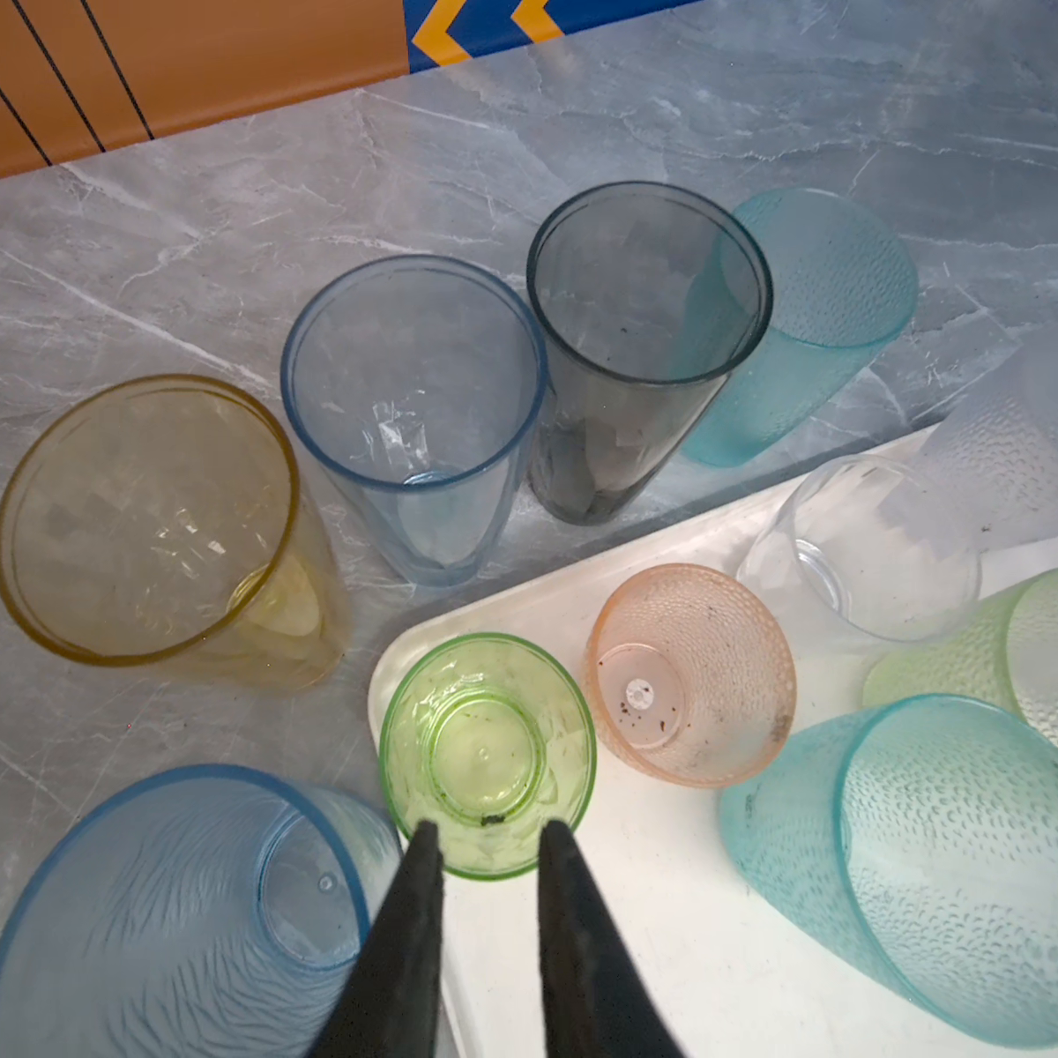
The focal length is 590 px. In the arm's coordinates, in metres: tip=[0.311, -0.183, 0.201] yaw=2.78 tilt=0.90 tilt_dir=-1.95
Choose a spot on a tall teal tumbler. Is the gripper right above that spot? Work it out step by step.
Tall teal tumbler: at (845, 277)
Spot straight below the gripper: (475, 828)
Error right in the picture ≈ 0.149 m
Error up in the picture ≈ 0.192 m
Picture right, in the arm's axes = (cos(yaw), sin(yaw)) = (cos(2.78), sin(2.78)) = (-0.935, 0.354)
Picture up, in the arm's axes = (-sin(yaw), cos(yaw)) = (-0.354, -0.935)
Move = error right * picture right + error up * picture up = 0.149 * (-0.935, 0.354) + 0.192 * (-0.354, -0.935) = (-0.207, -0.127) m
New position = tip + move = (0.311, -0.183) + (-0.207, -0.127) = (0.104, -0.310) m
Length of the move = sqrt((-0.207)^2 + (-0.127)^2) = 0.243 m
Lined up (within 0.02 m)? 0.243 >= 0.02, so no
